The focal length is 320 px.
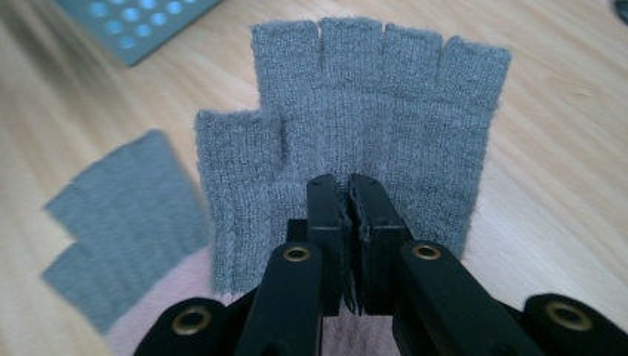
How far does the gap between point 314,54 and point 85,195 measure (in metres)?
0.211

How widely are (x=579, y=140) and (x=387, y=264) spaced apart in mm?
227

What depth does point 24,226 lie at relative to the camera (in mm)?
223

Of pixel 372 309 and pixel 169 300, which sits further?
pixel 169 300

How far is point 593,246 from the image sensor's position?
0.198 m

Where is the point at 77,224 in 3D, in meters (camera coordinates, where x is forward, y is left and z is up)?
(0.221, 0.163, -0.032)

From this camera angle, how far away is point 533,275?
0.195 m

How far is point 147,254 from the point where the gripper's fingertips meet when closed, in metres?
0.160

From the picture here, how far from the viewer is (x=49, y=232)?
0.221 m

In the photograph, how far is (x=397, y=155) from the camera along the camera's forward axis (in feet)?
0.332

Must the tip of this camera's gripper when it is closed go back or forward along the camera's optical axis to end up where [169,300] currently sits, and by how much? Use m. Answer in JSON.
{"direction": "forward", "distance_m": 0.089}

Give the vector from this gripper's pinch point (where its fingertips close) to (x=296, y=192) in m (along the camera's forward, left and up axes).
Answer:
(-0.013, 0.014, 0.004)

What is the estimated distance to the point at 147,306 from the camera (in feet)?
0.661

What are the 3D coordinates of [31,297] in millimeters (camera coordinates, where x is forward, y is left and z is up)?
(208, 183, -77)

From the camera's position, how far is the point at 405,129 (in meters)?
0.101

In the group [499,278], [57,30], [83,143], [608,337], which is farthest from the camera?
[57,30]

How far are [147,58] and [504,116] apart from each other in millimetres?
278

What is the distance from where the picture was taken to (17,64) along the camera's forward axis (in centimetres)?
26.7

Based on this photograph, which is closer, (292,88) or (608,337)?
(608,337)

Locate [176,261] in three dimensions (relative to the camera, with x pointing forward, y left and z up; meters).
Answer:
(0.209, 0.088, -0.054)

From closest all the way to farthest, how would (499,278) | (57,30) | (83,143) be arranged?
(499,278) → (83,143) → (57,30)

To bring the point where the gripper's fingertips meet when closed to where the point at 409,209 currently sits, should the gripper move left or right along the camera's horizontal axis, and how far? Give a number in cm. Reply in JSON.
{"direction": "right", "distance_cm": 2.2}

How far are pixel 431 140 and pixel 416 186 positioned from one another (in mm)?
15

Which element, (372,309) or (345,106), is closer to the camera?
(372,309)

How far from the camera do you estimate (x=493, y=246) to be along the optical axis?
201mm

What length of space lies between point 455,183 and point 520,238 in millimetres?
139

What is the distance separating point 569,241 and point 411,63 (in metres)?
0.181
